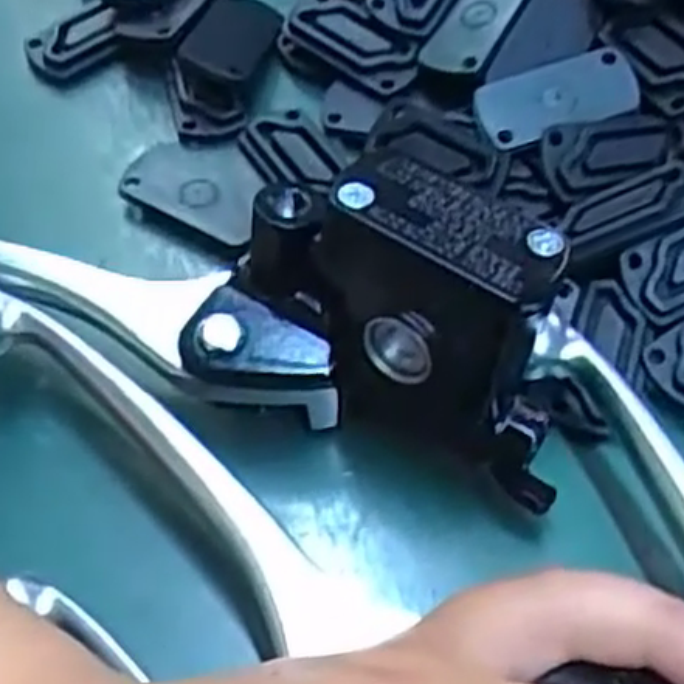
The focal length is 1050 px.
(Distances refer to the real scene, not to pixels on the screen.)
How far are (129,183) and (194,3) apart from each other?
7.6 cm

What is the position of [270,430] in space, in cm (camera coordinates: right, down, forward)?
(-1.9, 2.3, 27.7)

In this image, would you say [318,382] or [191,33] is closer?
[318,382]

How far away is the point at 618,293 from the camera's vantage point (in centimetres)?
29.1

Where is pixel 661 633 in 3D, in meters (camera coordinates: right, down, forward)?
(0.050, 0.046, 0.161)

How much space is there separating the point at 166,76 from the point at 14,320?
0.380 feet

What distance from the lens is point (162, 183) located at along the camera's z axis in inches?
12.72

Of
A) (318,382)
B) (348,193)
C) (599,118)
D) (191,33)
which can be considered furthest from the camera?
(191,33)

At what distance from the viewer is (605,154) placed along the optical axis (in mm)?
303

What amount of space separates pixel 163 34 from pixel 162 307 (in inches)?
4.68

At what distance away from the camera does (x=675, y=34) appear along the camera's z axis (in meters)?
0.316

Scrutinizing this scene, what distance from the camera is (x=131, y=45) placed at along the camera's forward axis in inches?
13.99

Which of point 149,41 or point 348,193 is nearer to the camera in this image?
point 348,193

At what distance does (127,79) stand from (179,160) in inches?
1.77

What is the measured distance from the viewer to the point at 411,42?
1.102 ft

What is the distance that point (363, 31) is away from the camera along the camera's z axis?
1.132 feet

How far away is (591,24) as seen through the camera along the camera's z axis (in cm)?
33.3

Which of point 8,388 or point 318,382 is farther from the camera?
point 8,388

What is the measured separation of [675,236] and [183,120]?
0.159m

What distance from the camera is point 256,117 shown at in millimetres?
337

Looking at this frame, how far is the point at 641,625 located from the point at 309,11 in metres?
0.251

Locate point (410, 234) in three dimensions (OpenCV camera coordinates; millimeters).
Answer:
(14, -22, 221)

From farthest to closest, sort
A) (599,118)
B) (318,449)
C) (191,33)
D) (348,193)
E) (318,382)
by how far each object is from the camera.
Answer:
(191,33), (599,118), (318,449), (318,382), (348,193)
